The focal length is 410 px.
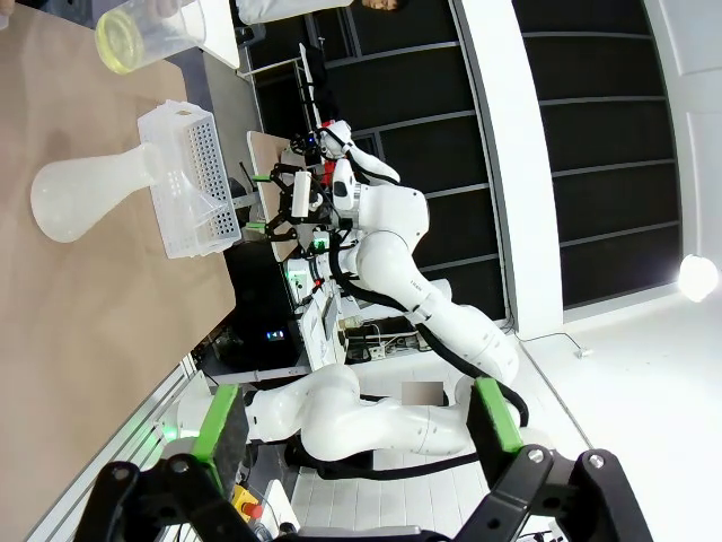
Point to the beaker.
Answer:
[144, 32]

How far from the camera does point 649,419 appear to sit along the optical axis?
8.819 ft

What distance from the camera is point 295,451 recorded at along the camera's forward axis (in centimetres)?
322.4

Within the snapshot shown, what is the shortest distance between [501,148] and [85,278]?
4514 millimetres

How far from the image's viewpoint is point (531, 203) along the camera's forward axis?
4.365 metres

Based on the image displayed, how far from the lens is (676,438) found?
234.6cm

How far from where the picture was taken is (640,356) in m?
3.538

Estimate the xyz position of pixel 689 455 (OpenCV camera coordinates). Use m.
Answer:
(2.498, 1.339, 2.125)

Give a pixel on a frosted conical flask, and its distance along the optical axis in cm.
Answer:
(81,198), 36.9 cm

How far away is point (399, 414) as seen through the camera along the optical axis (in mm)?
760

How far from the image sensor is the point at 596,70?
3866mm

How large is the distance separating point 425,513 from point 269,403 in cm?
238.9

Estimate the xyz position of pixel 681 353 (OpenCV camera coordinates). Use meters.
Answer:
(3.388, 0.794, 3.274)

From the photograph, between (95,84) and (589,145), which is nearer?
(95,84)

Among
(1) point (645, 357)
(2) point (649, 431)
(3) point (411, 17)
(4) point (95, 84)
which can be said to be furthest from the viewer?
(3) point (411, 17)

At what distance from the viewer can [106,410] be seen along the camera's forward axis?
438 millimetres

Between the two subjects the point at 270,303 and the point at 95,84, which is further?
the point at 270,303

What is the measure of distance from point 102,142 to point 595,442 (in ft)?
11.621

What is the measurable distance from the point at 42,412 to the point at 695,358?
4.739 metres
